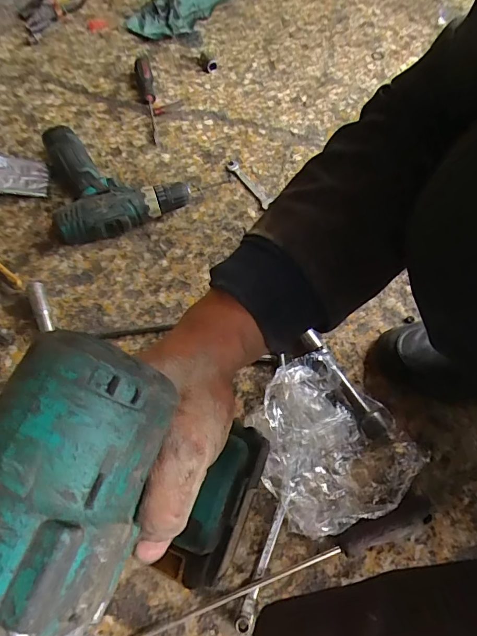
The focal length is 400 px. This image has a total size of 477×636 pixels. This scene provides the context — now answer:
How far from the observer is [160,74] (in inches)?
30.74

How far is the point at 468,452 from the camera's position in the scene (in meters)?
0.471

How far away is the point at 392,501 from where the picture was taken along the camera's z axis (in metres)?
0.413

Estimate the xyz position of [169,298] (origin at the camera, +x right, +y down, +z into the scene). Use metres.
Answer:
(-0.095, -0.026, 0.547)

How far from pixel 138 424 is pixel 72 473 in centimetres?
2.3

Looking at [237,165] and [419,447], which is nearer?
[419,447]

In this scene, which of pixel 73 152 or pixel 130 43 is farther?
pixel 130 43

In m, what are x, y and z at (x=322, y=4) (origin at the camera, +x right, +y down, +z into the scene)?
(0.202, -0.755, 0.957)

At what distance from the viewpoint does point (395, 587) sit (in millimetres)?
175

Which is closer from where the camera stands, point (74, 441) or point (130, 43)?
point (74, 441)

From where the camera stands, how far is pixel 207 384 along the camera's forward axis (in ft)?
0.624

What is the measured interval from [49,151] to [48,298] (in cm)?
24.3

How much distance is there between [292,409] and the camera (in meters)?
0.459

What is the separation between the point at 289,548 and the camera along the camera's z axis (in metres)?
0.417

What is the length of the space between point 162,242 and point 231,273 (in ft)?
1.275

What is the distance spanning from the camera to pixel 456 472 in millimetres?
460

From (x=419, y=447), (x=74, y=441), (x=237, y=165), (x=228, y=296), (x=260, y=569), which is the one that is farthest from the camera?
(x=237, y=165)

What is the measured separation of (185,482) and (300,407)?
0.311 metres

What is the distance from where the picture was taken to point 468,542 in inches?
16.83

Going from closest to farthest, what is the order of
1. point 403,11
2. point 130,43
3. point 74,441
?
point 74,441 < point 130,43 < point 403,11

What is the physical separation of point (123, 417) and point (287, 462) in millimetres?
348

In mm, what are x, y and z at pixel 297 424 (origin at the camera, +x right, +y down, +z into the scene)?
(67, 121, 452)

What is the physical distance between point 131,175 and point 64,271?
0.665 feet
